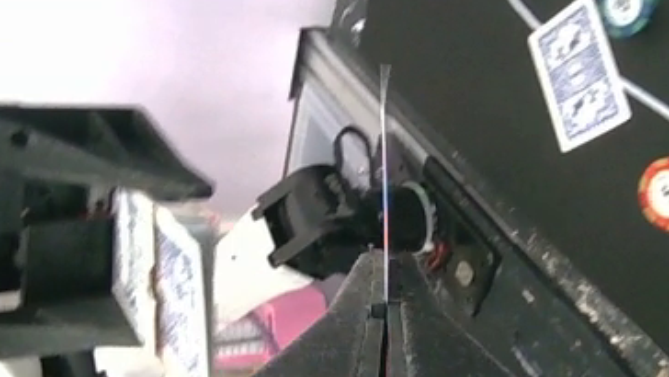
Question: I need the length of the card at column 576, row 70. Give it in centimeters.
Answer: 8.7

